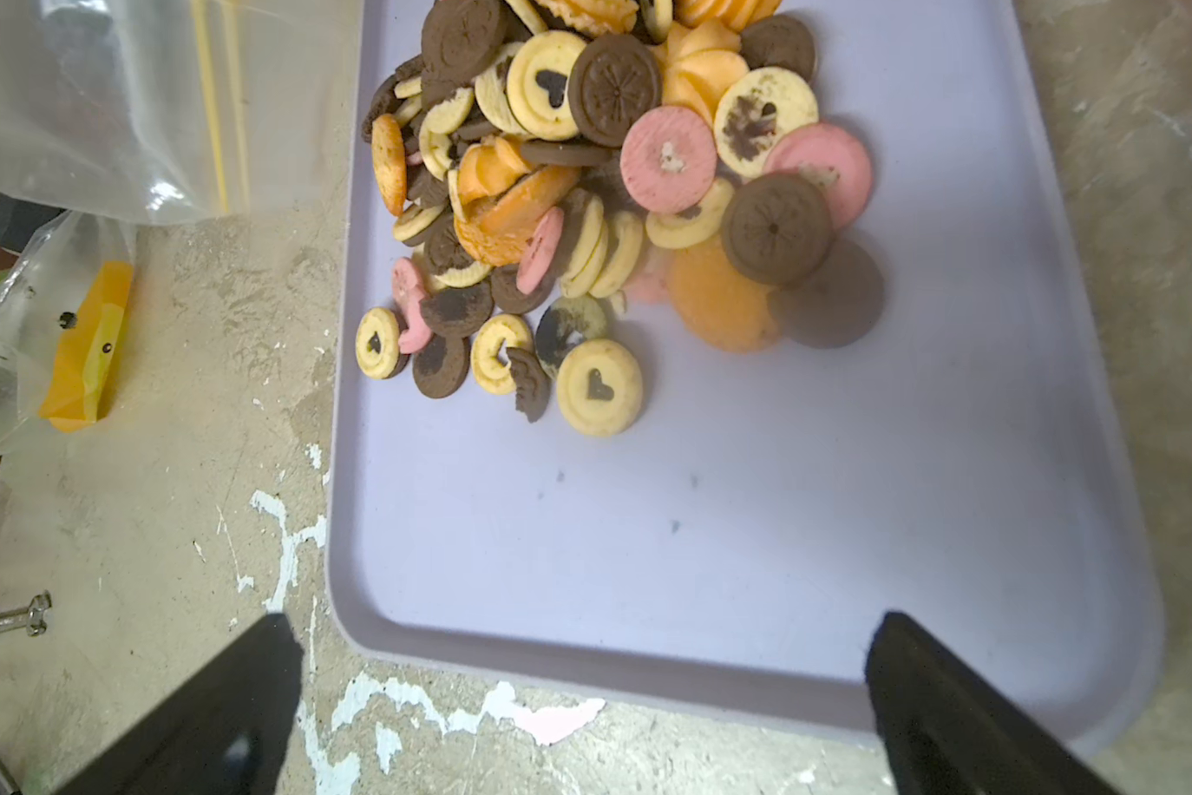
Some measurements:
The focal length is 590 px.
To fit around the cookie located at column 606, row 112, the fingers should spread 3.1 cm.
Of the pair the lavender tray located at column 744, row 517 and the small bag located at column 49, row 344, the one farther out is the small bag.
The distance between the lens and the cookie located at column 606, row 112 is 18.2 cm.
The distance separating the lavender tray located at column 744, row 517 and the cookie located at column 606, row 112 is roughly 12.1 cm.
